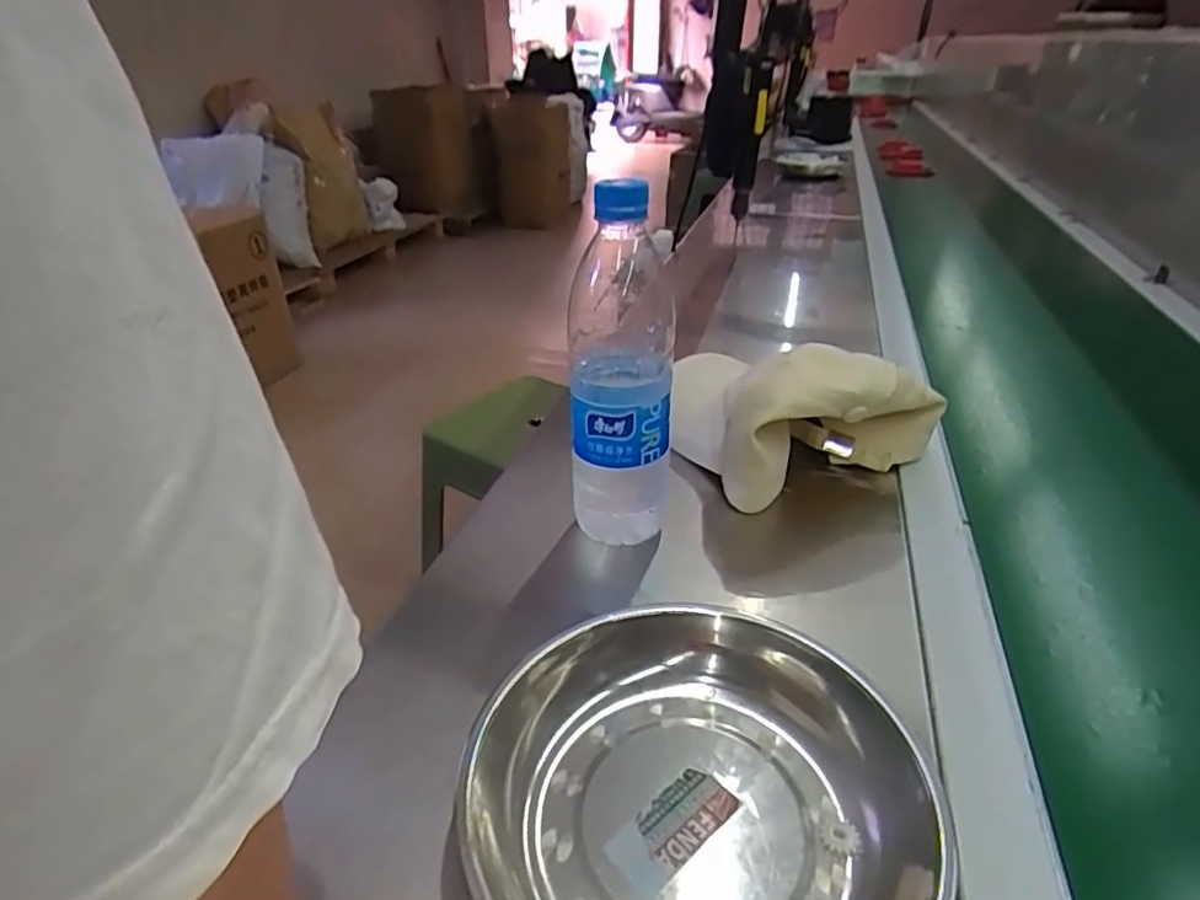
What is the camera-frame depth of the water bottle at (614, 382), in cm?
42.0
